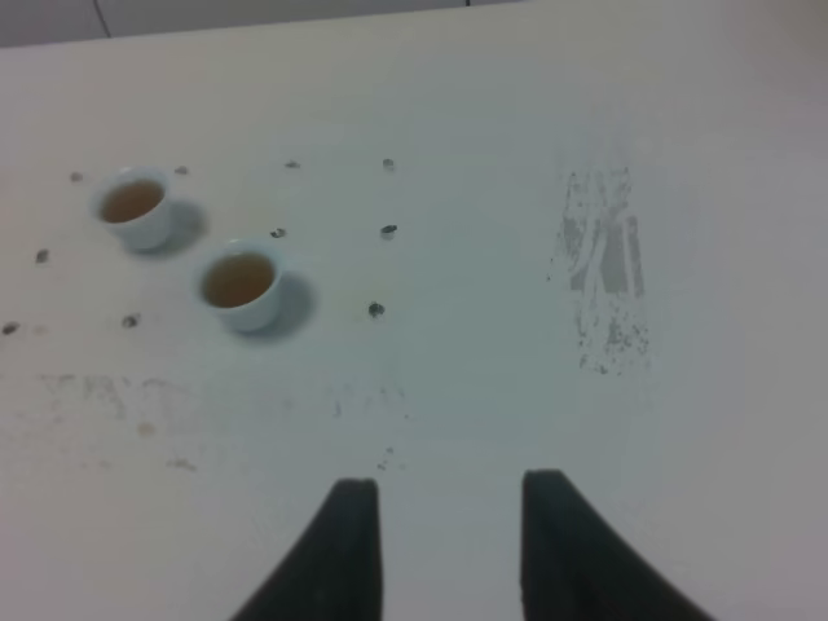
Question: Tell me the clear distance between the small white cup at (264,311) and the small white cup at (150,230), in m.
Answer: 0.073

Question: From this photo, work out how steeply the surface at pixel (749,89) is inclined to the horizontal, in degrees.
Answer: 0

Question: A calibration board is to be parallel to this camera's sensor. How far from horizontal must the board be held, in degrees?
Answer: 40

